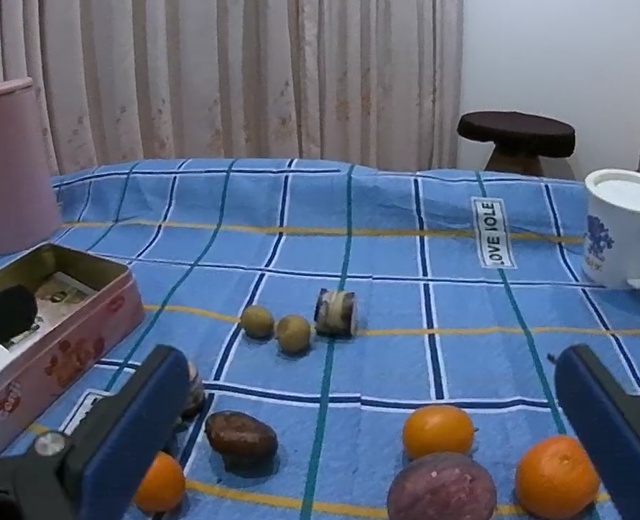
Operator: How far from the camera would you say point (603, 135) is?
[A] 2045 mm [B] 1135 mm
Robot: A
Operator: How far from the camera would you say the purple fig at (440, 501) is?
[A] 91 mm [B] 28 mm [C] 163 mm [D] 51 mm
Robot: C
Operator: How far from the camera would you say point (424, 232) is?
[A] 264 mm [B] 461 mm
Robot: B
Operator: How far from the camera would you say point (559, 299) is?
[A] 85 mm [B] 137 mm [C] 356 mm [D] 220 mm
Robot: C
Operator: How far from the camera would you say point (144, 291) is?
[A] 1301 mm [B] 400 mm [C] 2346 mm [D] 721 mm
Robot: B
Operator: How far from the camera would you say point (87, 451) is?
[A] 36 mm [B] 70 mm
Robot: B
